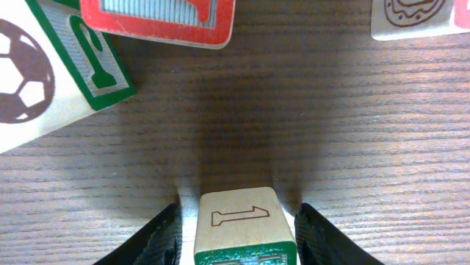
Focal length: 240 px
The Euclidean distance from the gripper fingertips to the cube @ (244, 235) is 3 cm.
